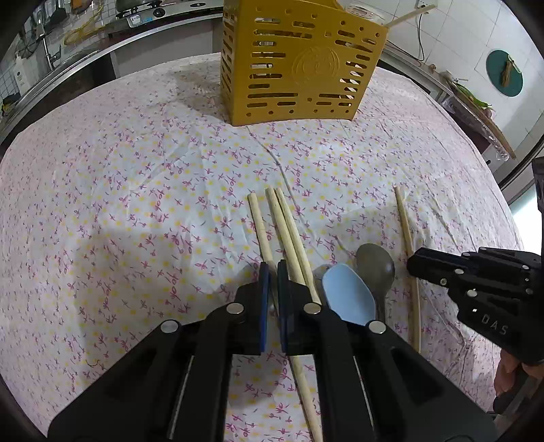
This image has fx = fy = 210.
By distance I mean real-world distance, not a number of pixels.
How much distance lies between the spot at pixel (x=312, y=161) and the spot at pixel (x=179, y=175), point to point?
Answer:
~0.113 meters
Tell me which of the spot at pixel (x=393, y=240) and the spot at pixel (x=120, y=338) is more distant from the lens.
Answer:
The spot at pixel (x=393, y=240)
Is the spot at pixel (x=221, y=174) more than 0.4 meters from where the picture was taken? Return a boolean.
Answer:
False
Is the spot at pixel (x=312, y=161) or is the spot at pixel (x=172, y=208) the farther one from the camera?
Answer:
The spot at pixel (x=312, y=161)
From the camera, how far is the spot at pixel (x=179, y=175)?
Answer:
~0.151 meters
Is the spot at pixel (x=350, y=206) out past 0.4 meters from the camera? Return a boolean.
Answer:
False
